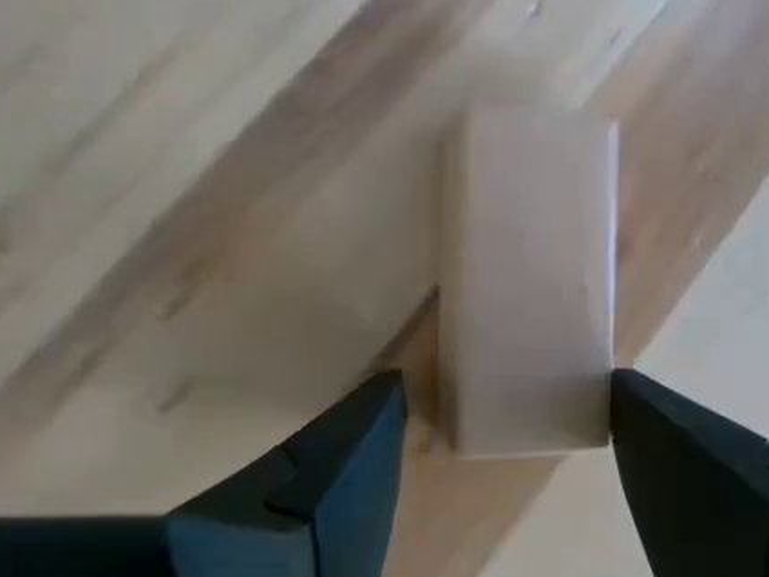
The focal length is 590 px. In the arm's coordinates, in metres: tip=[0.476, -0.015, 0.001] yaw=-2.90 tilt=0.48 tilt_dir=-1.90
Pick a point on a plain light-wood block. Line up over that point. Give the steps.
Plain light-wood block: at (527, 275)
Where the gripper would land: (515, 394)
Gap right in the image ~ 0.000 m
Gap up in the image ~ 0.021 m
Image right, in the arm's axes = (cos(yaw), sin(yaw)) = (cos(-2.90), sin(-2.90)) = (-0.971, -0.239)
Image up, in the arm's axes = (-sin(yaw), cos(yaw)) = (0.239, -0.971)
Move = gap right * image right + gap up * image up = 0.000 * (-0.971, -0.239) + 0.021 * (0.239, -0.971) = (0.005, -0.020) m
Target = tip + move = (0.476, -0.015) + (0.005, -0.020) = (0.481, -0.035) m
Distance to move = sqrt(0.005**2 + (-0.020)**2) = 0.021 m
Lined up before the move (within 0.02 m)? 0.021 >= 0.02, so no
